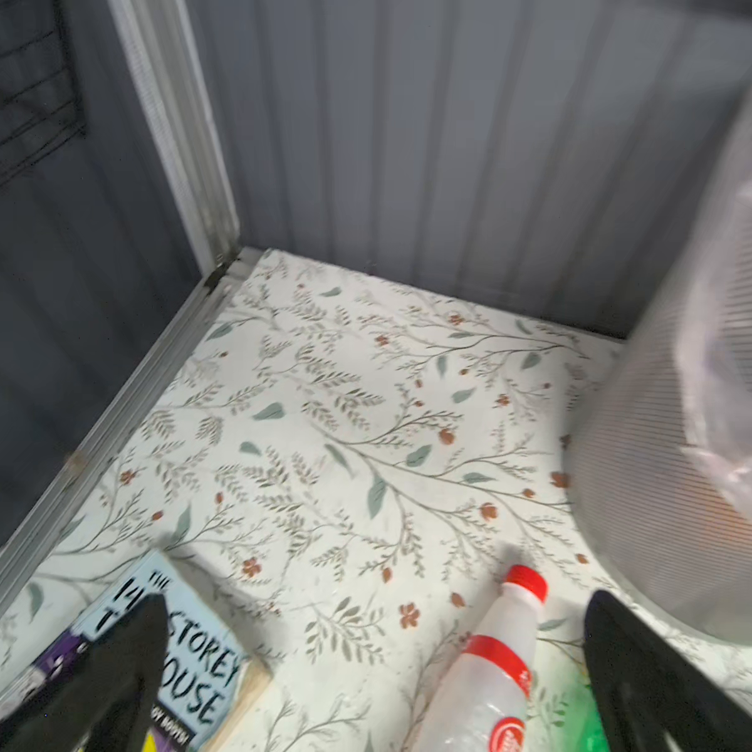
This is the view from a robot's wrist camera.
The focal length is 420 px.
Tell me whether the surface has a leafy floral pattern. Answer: Yes, it does.
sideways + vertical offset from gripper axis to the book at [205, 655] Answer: Left: 10.8 cm, then down: 18.9 cm
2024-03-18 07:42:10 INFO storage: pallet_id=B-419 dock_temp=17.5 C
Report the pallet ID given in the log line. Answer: The pallet ID is B-419.
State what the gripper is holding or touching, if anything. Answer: The gripper does not appear to be holding anything.
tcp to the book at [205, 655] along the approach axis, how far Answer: 11.1 cm
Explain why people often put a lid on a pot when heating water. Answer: A lid traps heat and steam, so the water comes to a boil faster.
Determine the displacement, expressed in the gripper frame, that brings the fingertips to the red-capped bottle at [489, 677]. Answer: Right: 7.4 cm, then down: 18.7 cm, then forward: 9.4 cm
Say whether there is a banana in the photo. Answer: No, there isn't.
